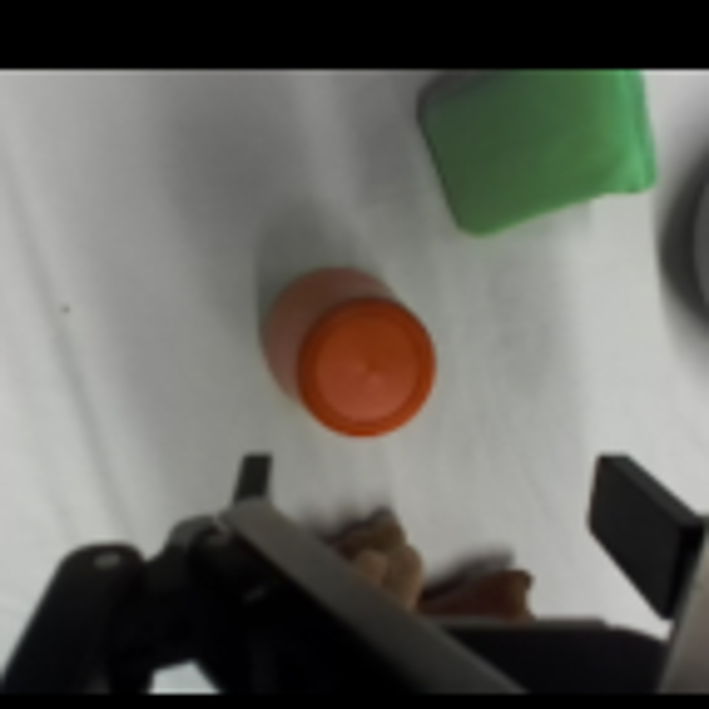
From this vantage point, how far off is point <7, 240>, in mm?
That's 306 mm.
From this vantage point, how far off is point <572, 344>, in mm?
That's 362 mm.
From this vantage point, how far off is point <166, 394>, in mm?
That's 329 mm.
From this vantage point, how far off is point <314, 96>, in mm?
That's 320 mm.
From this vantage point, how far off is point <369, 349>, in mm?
That's 249 mm.
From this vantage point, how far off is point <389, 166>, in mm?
That's 331 mm.
